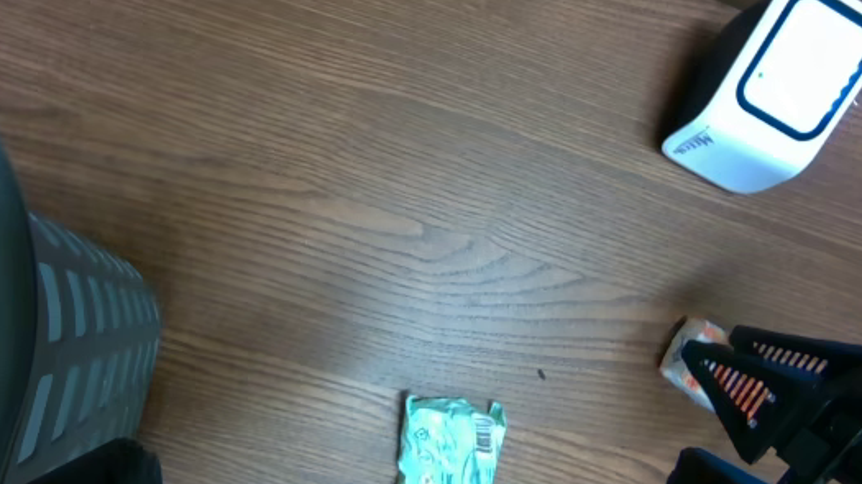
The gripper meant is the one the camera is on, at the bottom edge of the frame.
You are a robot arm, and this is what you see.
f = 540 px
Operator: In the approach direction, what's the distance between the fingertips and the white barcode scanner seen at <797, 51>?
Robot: About 320 millimetres
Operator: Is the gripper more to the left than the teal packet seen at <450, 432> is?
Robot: Yes
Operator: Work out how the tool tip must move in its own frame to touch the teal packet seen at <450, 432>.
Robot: Right 30 millimetres, down 184 millimetres and forward 217 millimetres
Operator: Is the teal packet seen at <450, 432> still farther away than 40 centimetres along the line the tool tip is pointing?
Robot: No
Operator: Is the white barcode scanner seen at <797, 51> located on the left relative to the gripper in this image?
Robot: No
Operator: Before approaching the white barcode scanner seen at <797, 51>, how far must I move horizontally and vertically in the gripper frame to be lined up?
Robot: Right 263 millimetres and up 56 millimetres
